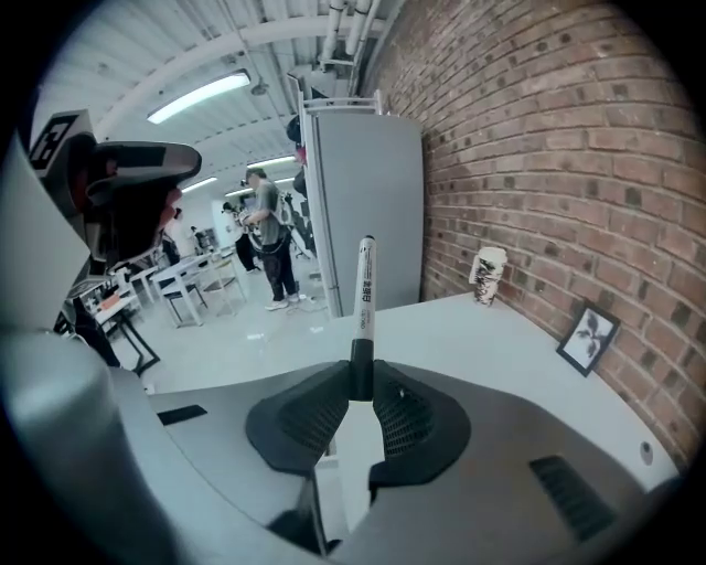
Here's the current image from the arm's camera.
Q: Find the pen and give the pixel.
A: (362, 296)
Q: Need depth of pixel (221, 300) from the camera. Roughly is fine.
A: Approximately 218 centimetres
